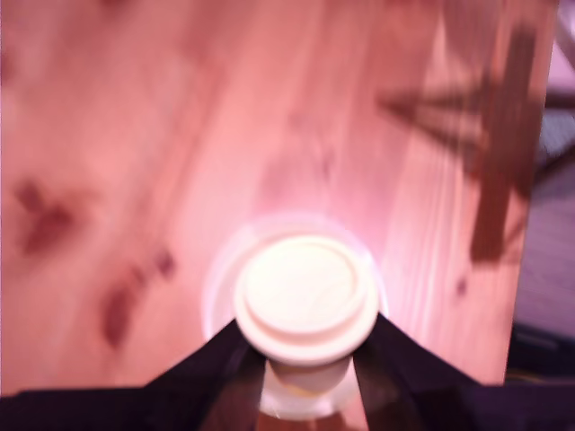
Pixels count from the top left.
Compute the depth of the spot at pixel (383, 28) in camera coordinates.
32 cm from the camera.
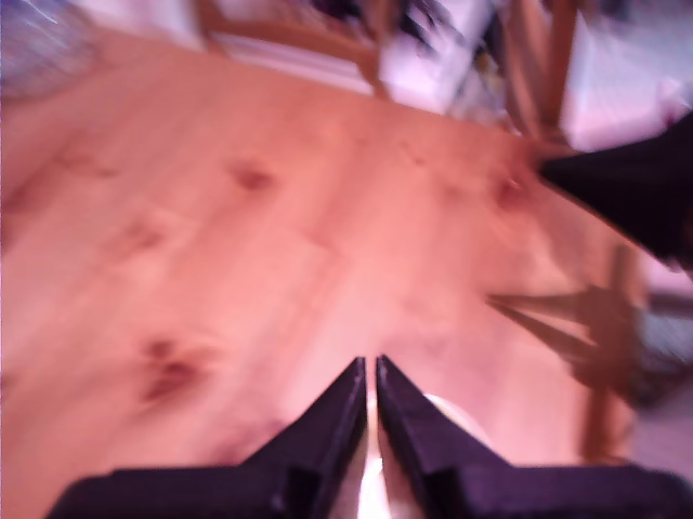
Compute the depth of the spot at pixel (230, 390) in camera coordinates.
34 cm from the camera.
